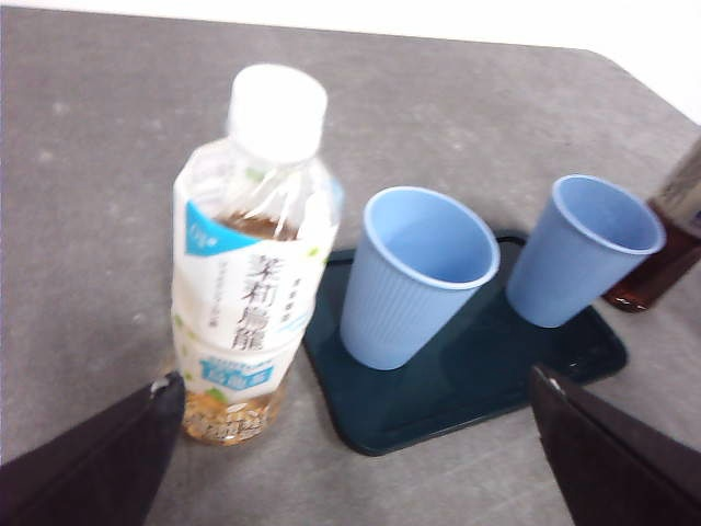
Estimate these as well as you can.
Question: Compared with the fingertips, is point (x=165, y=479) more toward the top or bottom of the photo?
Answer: Bottom

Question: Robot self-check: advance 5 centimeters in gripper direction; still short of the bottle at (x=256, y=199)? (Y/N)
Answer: Y

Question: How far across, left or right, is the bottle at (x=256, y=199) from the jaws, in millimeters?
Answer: Left: 36 millimeters

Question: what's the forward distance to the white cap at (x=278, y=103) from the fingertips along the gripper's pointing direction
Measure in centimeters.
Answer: ~6.1 centimeters

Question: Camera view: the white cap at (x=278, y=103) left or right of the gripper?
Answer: Left

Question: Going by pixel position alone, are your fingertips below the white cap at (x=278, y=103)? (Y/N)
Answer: Y

